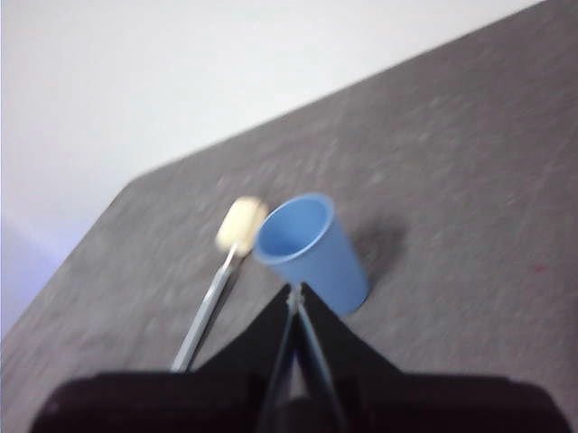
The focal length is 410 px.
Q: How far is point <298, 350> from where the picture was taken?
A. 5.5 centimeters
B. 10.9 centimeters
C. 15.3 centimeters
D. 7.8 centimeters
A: B.
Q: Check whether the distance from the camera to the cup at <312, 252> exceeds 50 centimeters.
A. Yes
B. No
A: B.
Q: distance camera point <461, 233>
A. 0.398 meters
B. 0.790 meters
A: A.
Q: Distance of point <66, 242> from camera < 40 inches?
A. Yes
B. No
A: B.
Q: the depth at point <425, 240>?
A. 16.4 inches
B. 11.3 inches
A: A.
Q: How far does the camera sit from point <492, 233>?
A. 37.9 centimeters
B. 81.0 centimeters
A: A.
